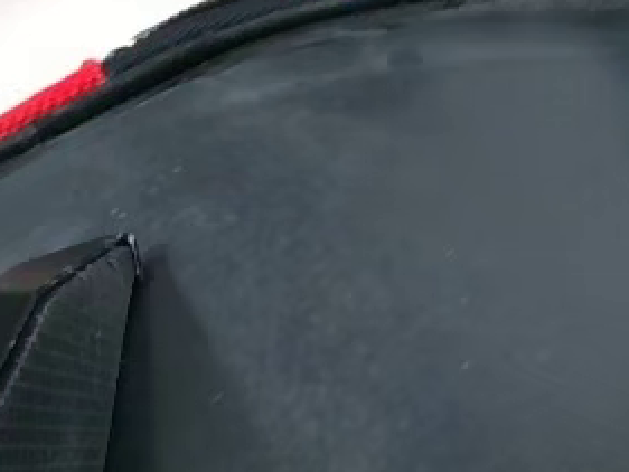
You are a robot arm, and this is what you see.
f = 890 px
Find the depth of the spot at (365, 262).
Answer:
105 millimeters, roughly.
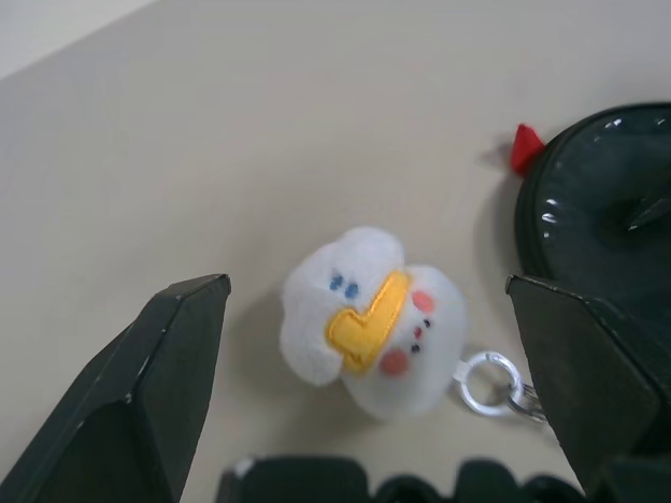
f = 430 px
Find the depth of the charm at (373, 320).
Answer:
132 millimeters, roughly.
